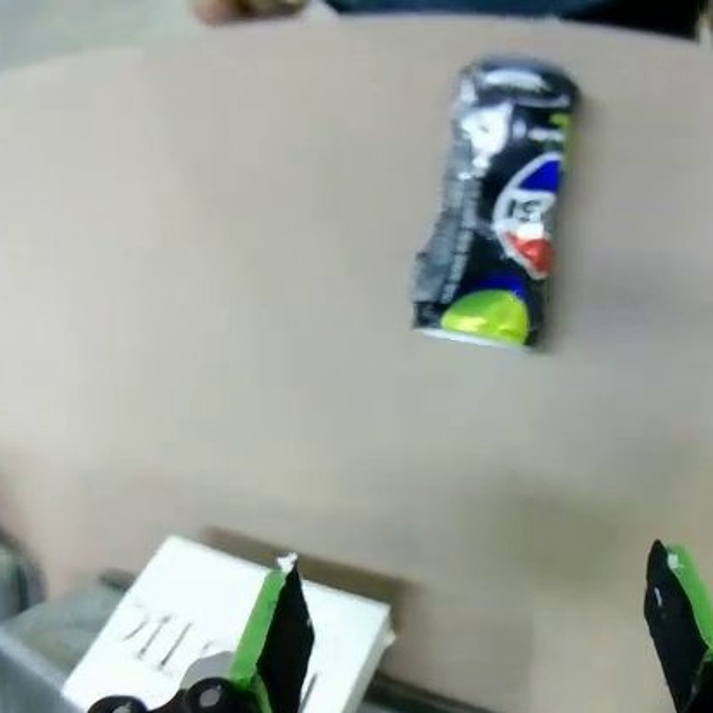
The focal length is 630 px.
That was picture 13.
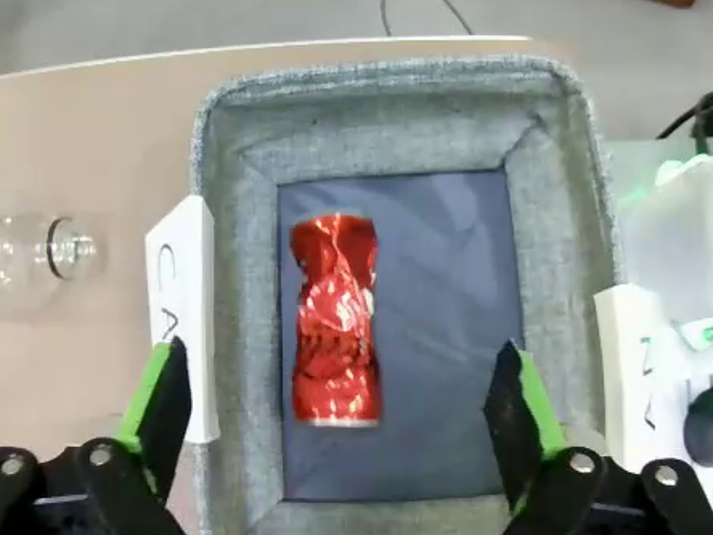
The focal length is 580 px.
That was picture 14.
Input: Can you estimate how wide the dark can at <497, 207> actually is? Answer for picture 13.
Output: 4.3 cm
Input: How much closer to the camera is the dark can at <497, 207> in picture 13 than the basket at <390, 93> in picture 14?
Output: 11.4 cm
